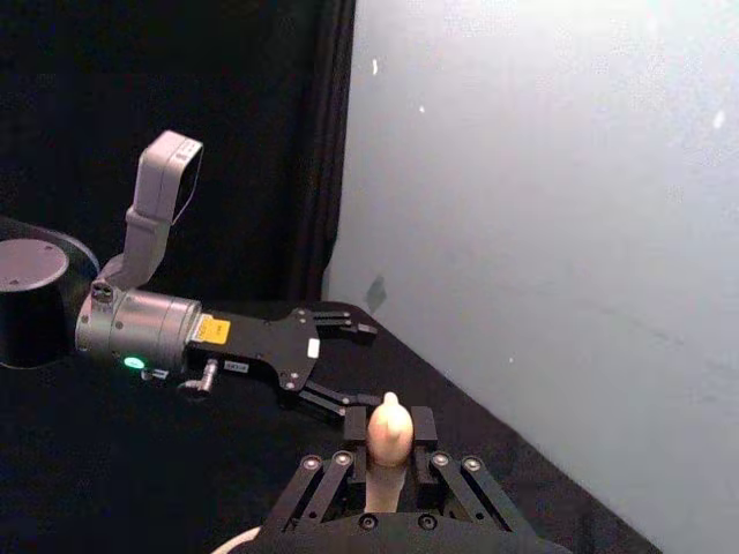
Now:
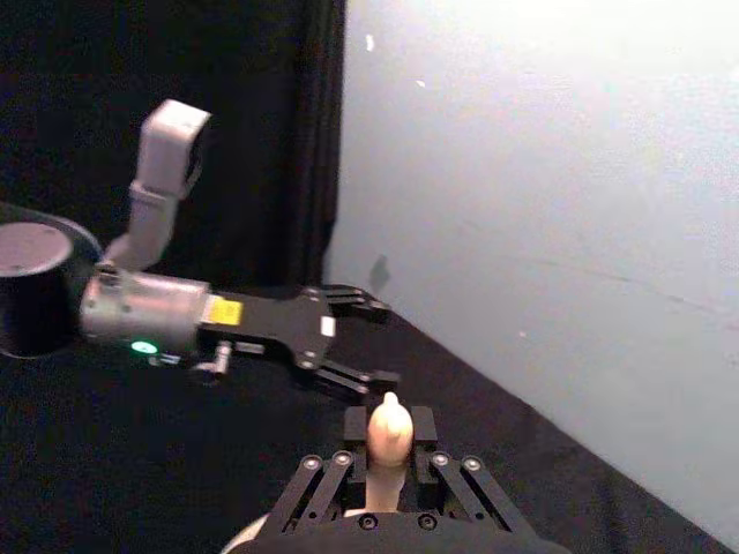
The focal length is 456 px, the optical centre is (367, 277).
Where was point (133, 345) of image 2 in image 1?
[124, 360]
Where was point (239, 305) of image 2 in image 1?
[228, 324]
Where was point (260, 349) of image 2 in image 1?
[246, 368]
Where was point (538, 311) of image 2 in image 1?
[527, 338]
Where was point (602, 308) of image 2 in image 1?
[588, 339]
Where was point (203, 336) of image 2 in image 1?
[192, 354]
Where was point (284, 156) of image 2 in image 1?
[288, 173]
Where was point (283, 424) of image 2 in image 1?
[269, 441]
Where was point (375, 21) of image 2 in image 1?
[381, 46]
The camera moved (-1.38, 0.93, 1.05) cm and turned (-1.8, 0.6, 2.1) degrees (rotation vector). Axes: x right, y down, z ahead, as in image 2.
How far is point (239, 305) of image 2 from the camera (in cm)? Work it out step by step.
Match in image 1: (228, 324)
Lens distortion: small
Corrected for the turn = (228, 324) rotated by (1.8, -0.6, -2.1) degrees = (225, 315)
Shift in x = 225 - 239 = -14 px
Pixels from centre = 225 - 367 = -142 px
Depth = (focal length · move right - pixels from centre · move ahead) / shift = (456 · (-1.38) - (-142) · 1.05) / (-14) = (-629.28 - (-149.1)) / (-14) = -480.18 / (-14) = 34.3 cm
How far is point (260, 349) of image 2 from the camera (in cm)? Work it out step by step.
Match in image 1: (246, 368)
Lens distortion: small
Corrected for the turn = (246, 368) rotated by (1.8, -0.6, -2.1) degrees = (245, 358)
Shift in x = 245 - 260 = -15 px
Pixels from centre = 245 - 367 = -122 px
Depth = (focal length · move right - pixels from centre · move ahead) / shift = (456 · (-1.38) - (-122) · 1.05) / (-15) = (-629.28 - (-128.1)) / (-15) = -501.18 / (-15) = 33.4 cm
